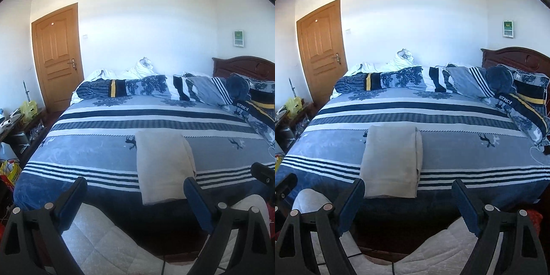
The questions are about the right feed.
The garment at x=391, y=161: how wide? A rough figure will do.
Approximately 9 inches

